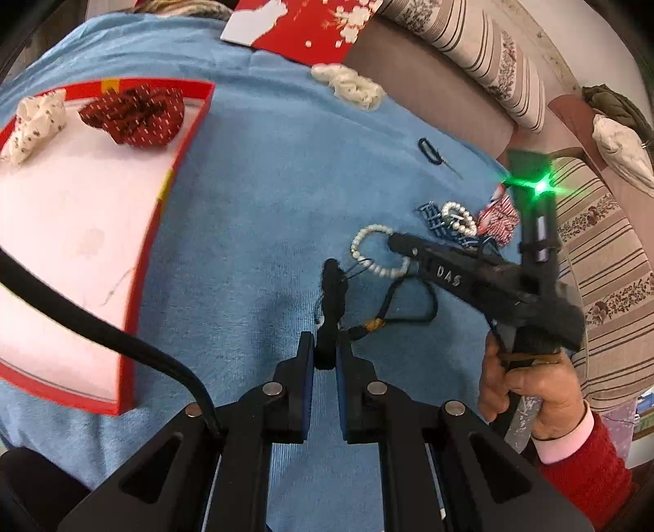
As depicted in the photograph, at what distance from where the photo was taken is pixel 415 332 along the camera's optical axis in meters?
0.199

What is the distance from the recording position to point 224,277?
14.7 centimetres

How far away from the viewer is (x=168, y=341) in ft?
0.379

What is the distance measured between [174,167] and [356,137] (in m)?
0.222

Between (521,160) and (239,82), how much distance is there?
30.8 centimetres

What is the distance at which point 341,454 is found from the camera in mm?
132

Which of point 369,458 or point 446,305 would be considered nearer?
point 369,458

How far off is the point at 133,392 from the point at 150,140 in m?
0.166

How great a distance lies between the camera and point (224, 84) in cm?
22.2

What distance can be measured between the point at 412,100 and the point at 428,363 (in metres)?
0.585

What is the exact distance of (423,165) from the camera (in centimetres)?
33.0

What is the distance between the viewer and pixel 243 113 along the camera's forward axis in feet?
0.705

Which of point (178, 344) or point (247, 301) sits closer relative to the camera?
point (178, 344)

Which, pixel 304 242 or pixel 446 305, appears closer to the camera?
pixel 304 242

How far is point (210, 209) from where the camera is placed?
160 mm

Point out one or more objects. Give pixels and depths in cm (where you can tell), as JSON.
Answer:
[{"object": "red tray", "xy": [143, 262], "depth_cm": 11.3}, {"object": "black fuzzy hair tie", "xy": [333, 282]}, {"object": "white patterned scrunchie", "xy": [37, 119]}, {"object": "dark red scrunchie", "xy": [134, 114]}]

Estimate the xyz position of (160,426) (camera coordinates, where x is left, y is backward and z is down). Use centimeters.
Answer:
(8.8, -9.4, 8.1)

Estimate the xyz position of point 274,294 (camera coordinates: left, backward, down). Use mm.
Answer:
(32, -158, 12)
